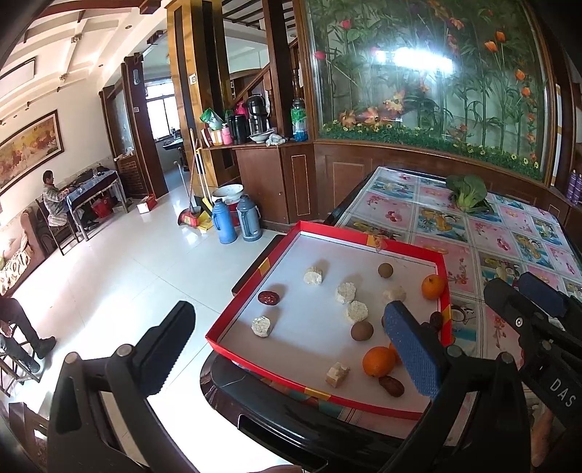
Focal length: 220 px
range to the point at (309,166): 1.539 m
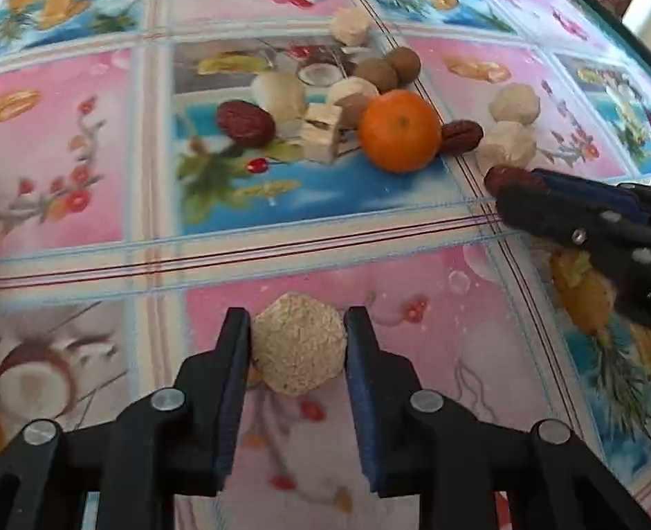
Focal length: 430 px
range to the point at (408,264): 0.163 m
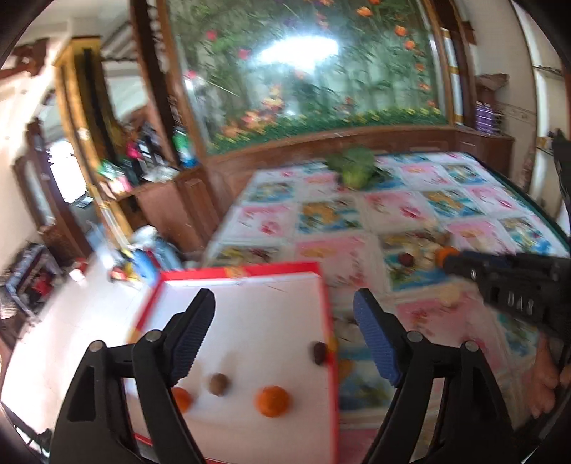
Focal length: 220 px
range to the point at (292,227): 0.428 m
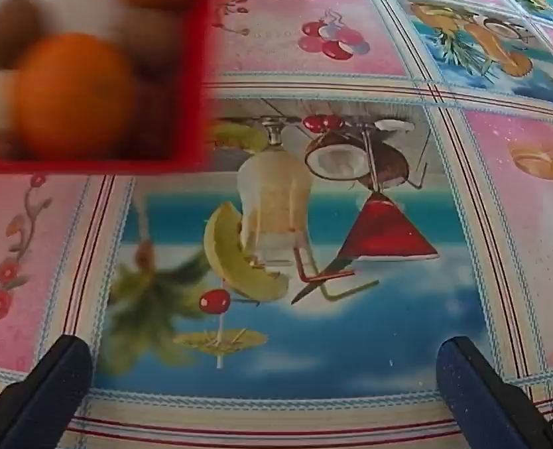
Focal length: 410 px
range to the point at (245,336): 0.114 m
